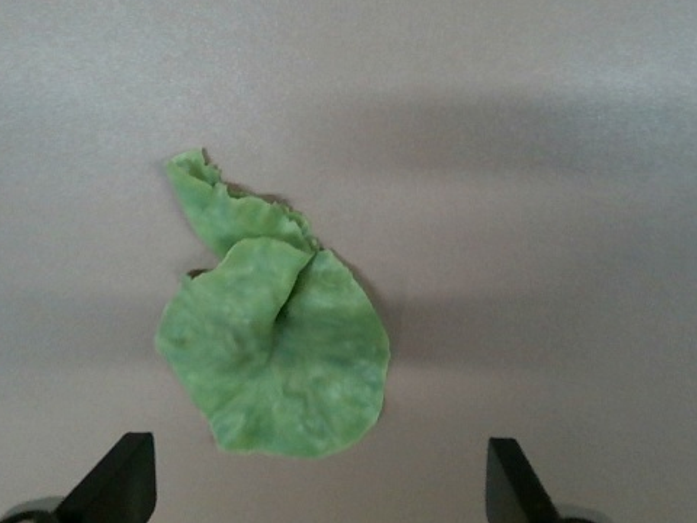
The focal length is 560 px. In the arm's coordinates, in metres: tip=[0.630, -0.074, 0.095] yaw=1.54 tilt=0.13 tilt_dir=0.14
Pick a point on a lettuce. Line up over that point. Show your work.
Lettuce: at (278, 347)
Where the gripper would land: (330, 344)
Error right in the image ≈ -0.024 m
Error up in the image ≈ -0.001 m
Image right, in the arm's axes = (cos(yaw), sin(yaw)) = (cos(1.54), sin(1.54)) = (0.031, 1.000)
Image up, in the arm's axes = (-sin(yaw), cos(yaw)) = (-1.000, 0.031)
Move = error right · image right + error up · image up = -0.024 · (0.031, 1.000) + (-0.001) · (-1.000, 0.031) = (0.000, -0.024) m
New position = tip + move = (0.630, -0.074) + (0.000, -0.024) = (0.630, -0.098) m
Length of the move = √(0.000² + (-0.024)²) = 0.024 m
Lined up to begin with (within 0.02 m)? 0.024 ≥ 0.02, so no
